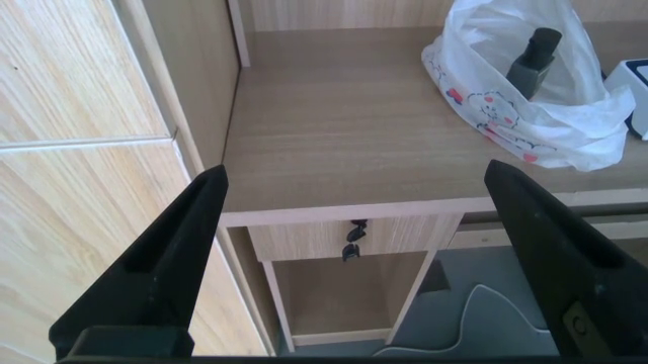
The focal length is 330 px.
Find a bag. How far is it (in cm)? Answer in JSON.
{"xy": [561, 129], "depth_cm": 39.2}
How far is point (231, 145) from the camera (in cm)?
47.3
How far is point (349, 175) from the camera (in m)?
0.435
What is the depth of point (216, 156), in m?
0.424
